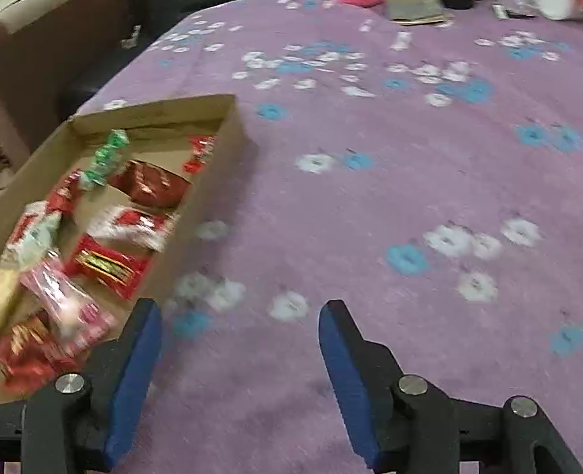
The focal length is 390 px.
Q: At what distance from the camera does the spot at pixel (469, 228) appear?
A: Approx. 0.225 m.
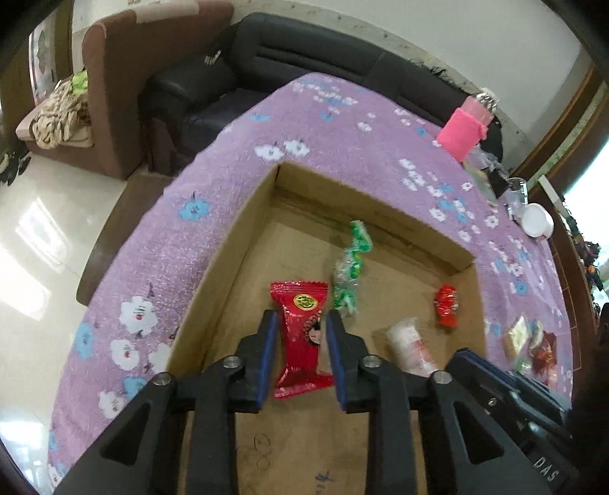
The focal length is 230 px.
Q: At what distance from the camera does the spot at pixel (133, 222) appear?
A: Approx. 0.417 m.
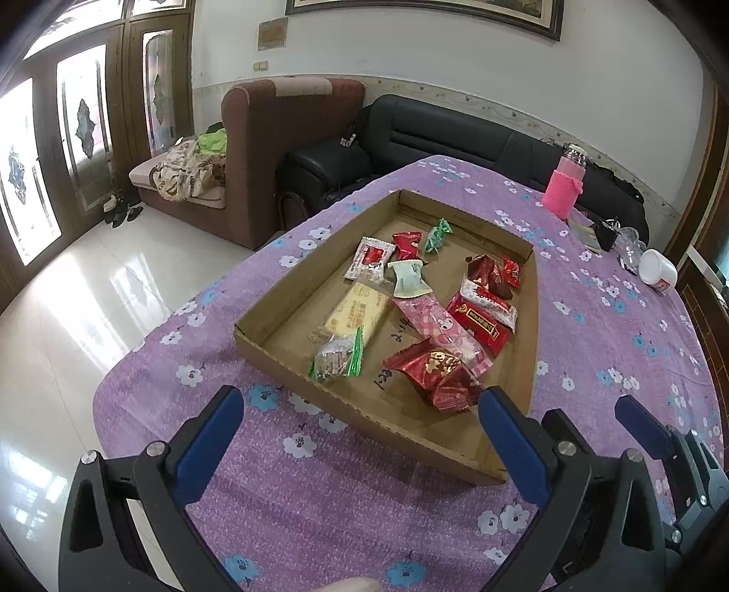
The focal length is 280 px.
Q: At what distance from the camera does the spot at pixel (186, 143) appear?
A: Approx. 1.756 m.
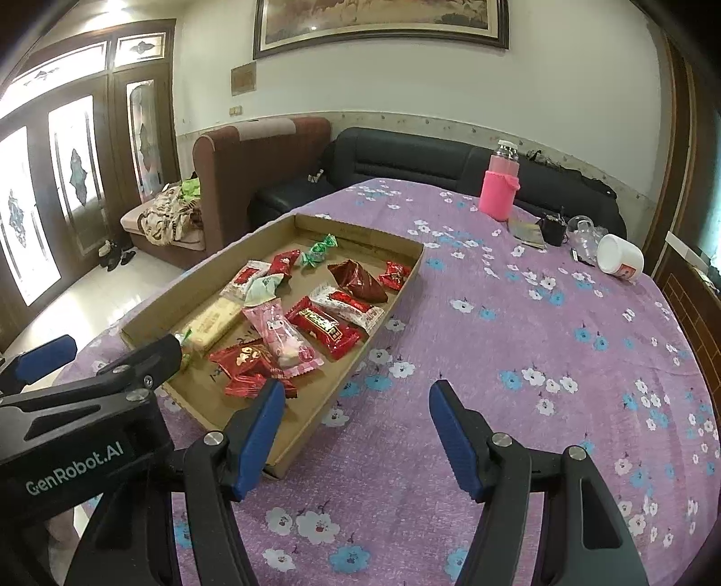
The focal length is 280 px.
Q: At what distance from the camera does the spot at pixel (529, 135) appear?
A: Approx. 1.151 m.
